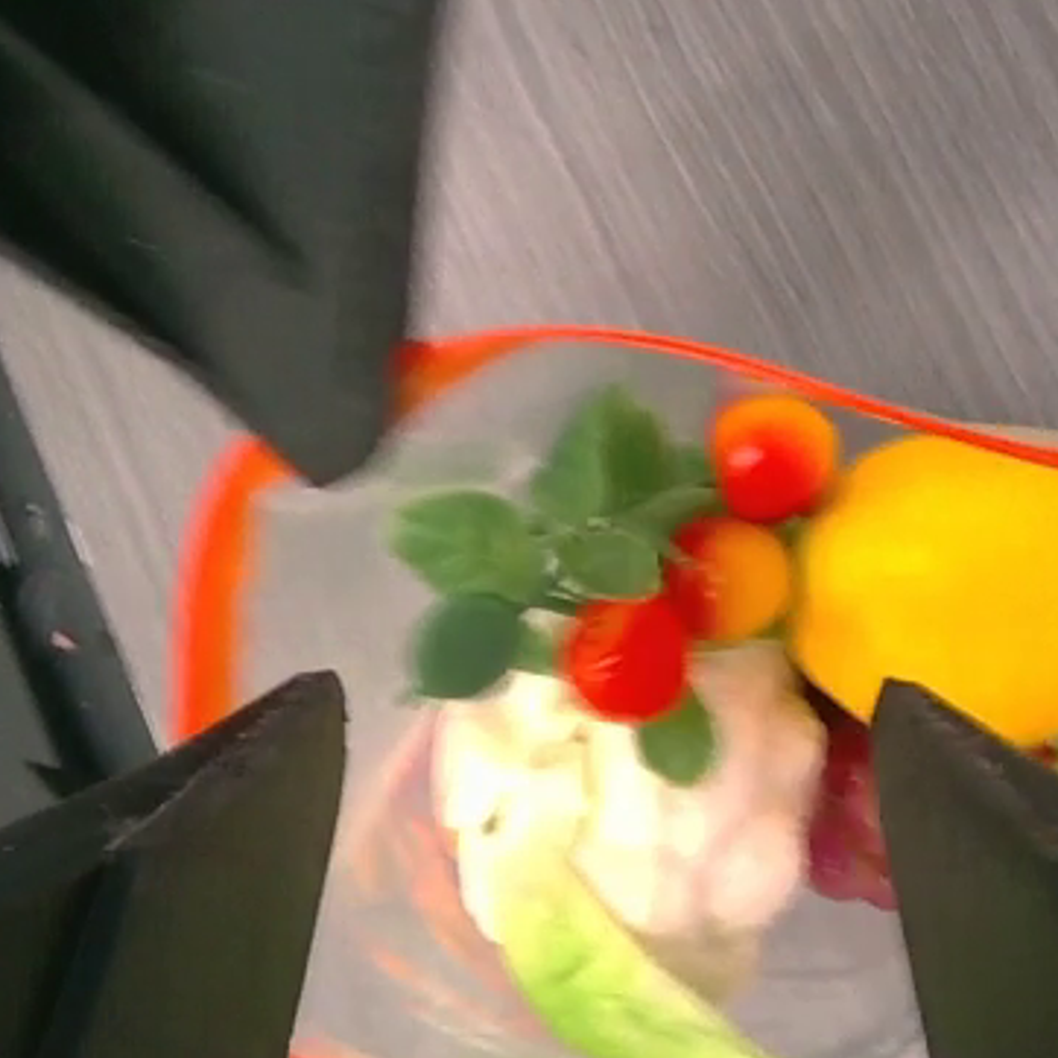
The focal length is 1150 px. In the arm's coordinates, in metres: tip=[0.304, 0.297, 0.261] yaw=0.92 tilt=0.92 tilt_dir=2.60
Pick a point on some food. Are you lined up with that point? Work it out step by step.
Food: pixel (729, 568)
Spot straight below the gripper: (661, 681)
Error right in the picture ≈ 0.011 m
Error up in the picture ≈ 0.021 m
Picture right, in the arm's axes = (cos(yaw), sin(yaw)) = (cos(0.92), sin(0.92)) = (0.606, 0.796)
Picture up, in the arm's axes = (-sin(yaw), cos(yaw)) = (-0.796, 0.606)
Move = error right · picture right + error up · picture up = 0.011 · (0.606, 0.796) + 0.021 · (-0.796, 0.606) = (-0.010, 0.021) m
Target = tip + move = (0.304, 0.297) + (-0.010, 0.021) = (0.294, 0.318) m
Distance to move = √((-0.010)² + 0.021²) = 0.023 m
Lined up (within 0.02 m)? 0.023 ≥ 0.02, so no
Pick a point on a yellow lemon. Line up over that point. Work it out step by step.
Yellow lemon: pixel (968, 571)
Spot straight below the gripper: (661, 681)
Error right in the picture ≈ 0.057 m
Error up in the picture ≈ 0.021 m
Picture right, in the arm's axes = (cos(yaw), sin(yaw)) = (cos(0.92), sin(0.92)) = (0.606, 0.796)
Picture up, in the arm's axes = (-sin(yaw), cos(yaw)) = (-0.796, 0.606)
Move = error right · picture right + error up · picture up = 0.057 · (0.606, 0.796) + 0.021 · (-0.796, 0.606) = (0.018, 0.058) m
Target = tip + move = (0.304, 0.297) + (0.018, 0.058) = (0.322, 0.355) m
Distance to move = √(0.018² + 0.058²) = 0.061 m
Already lined up (within 0.02 m)? 0.061 ≥ 0.02, so no
